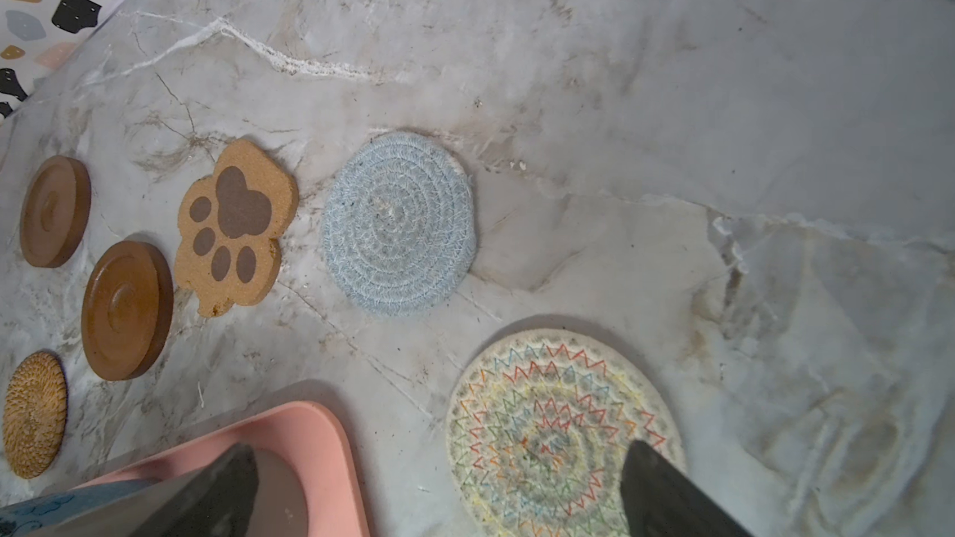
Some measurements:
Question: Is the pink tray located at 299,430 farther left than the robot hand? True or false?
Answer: true

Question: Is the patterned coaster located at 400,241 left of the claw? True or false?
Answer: true

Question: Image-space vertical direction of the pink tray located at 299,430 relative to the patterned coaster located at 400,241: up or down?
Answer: down

